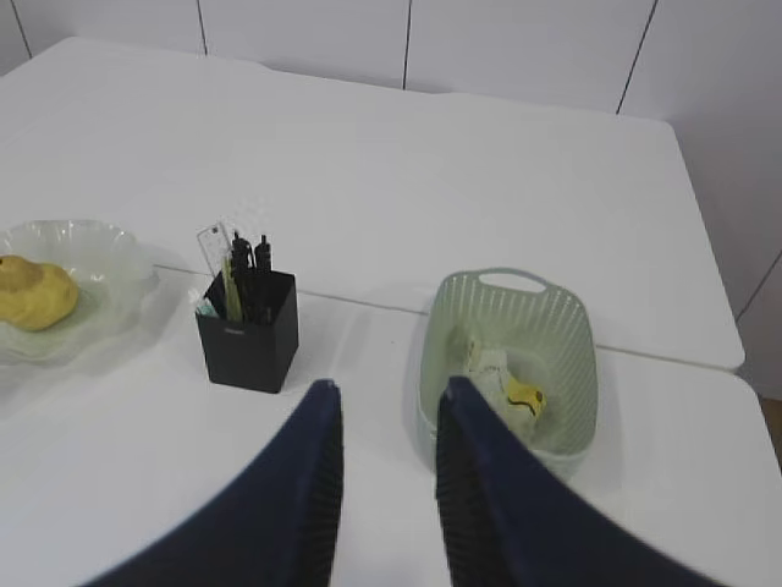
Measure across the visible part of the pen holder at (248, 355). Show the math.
True size ≈ 9.8 cm
Edges: (199, 332), (297, 332)
Size in pixels = 297 - 199 = 98 px
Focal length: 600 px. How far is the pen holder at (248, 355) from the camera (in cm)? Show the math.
Distance = focal length × true size / size in pixels = 600 × 9.8 / 98 = 60.0 cm
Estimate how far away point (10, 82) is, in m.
1.085
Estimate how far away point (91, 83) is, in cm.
109.1
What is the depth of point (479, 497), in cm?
8.1
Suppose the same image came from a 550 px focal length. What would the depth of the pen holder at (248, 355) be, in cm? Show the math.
Distance = focal length × true size / size in pixels = 550 × 9.8 / 98 = 55.0 cm
